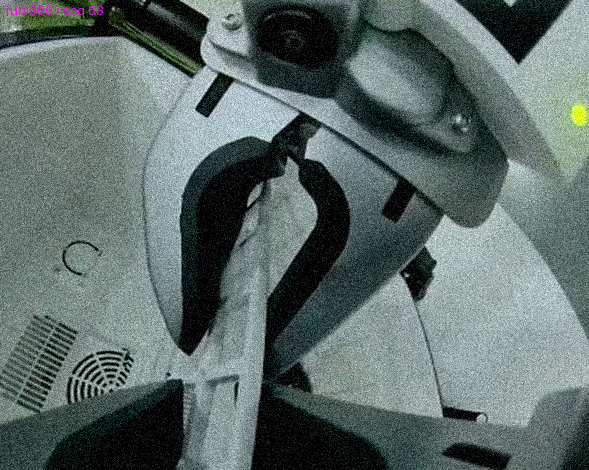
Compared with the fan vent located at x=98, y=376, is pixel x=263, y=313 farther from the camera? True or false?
False
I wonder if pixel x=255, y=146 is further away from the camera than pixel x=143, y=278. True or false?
False
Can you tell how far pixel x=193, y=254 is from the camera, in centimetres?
9.6
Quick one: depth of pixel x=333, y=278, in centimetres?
10.1
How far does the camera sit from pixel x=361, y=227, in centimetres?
9.7
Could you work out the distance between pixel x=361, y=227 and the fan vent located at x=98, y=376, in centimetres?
24.3
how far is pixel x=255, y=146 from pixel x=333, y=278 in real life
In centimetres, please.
6.0
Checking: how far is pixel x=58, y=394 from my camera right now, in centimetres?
11.4
